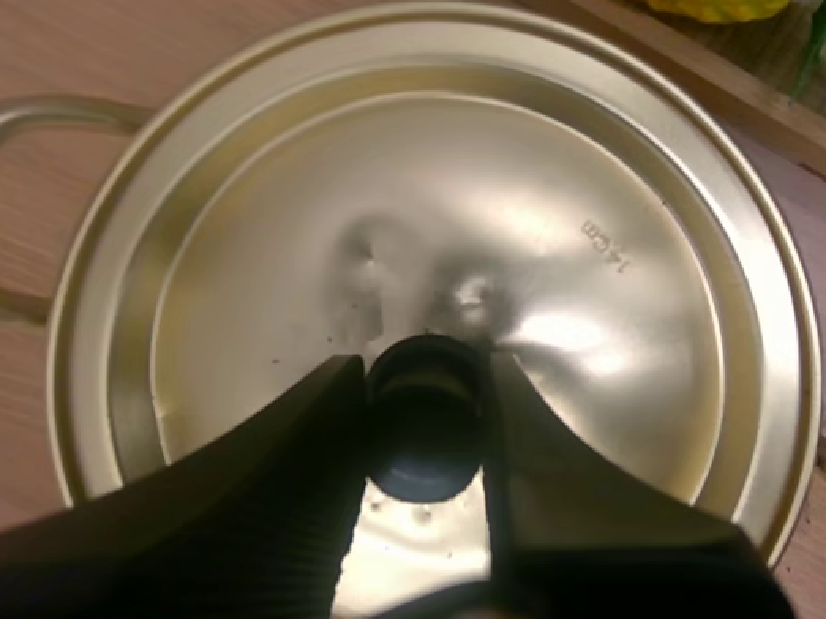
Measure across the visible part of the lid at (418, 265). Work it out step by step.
Real span: about 16.1 cm
Edges: (77, 235), (809, 300)
Span in the image = sqrt((809 - 77)^2 + (300 - 235)^2) = 735 px
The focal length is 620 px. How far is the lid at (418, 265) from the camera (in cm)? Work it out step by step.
Distance = focal length * real span / span in the image = 620 * 16.1 / 735 = 13.6 cm
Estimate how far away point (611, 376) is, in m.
0.144
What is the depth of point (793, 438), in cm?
13.8
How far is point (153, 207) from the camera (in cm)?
13.5
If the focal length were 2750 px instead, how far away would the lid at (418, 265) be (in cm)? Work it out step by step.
Distance = focal length * real span / span in the image = 2750 * 16.1 / 735 = 60.2 cm
